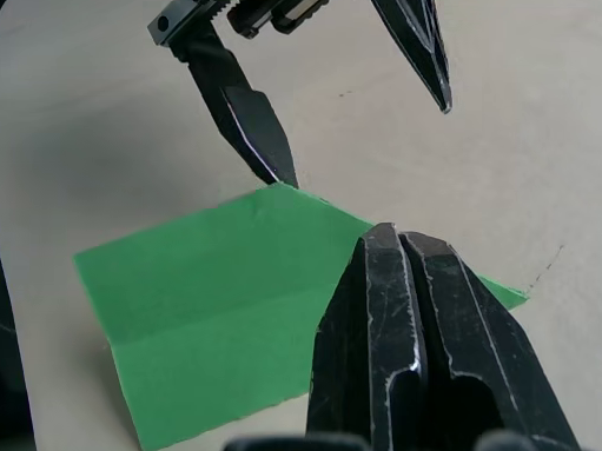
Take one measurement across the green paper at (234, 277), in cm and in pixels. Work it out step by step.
Real span ≈ 6.9 cm
Edge pixels: (210, 209), (279, 402)
Span in the image = √((279 - 210)² + (402 - 209)²) = 205 px
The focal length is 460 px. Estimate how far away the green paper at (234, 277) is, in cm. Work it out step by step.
Distance from the camera = focal length · real span / span in the image = 460 · 6.9 / 205 = 15.5 cm
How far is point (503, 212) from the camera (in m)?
0.20
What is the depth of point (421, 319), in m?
0.07
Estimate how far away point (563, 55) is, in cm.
26.3
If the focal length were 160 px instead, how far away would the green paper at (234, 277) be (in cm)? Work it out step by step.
Distance from the camera = focal length · real span / span in the image = 160 · 6.9 / 205 = 5.4 cm
